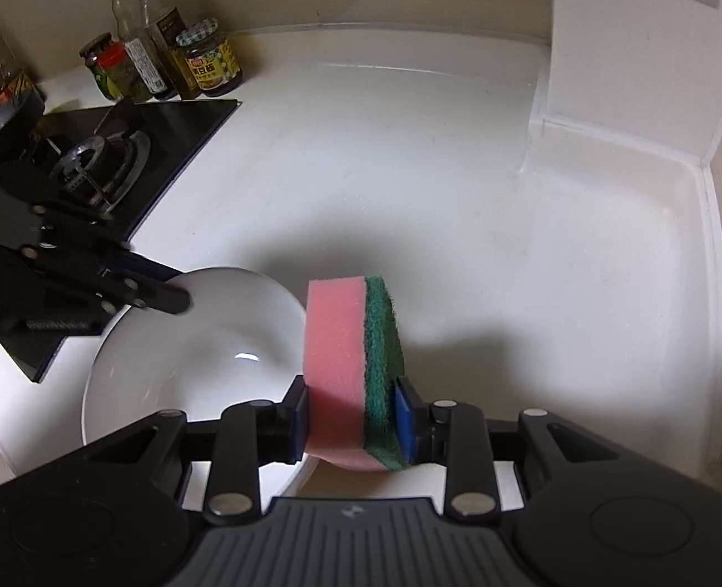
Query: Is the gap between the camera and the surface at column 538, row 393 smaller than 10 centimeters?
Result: No
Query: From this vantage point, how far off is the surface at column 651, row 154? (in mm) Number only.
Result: 242
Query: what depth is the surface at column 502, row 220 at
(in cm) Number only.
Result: 31
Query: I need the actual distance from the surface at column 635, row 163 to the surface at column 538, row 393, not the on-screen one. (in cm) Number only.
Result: 19
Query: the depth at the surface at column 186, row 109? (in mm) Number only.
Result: 493
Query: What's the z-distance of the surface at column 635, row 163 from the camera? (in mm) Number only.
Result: 257
